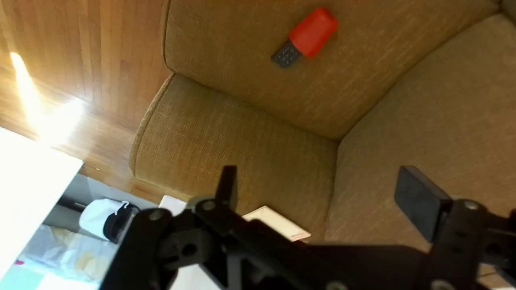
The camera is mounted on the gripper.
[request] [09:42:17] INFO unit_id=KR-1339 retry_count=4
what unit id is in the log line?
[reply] KR-1339
[request] Measure the width of the item near x=313, y=32 from the image.
[reply] Probably around 0.067 m.
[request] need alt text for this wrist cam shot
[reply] A black gripper reaches over brown upholstered seating with a small red and dark gray object on it.
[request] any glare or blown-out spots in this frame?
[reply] Yes, there's a bright blown-out patch of light on the wood floor at the left.
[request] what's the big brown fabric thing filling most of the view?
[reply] It looks like a brown upholstered sofa or chair, seen from above.
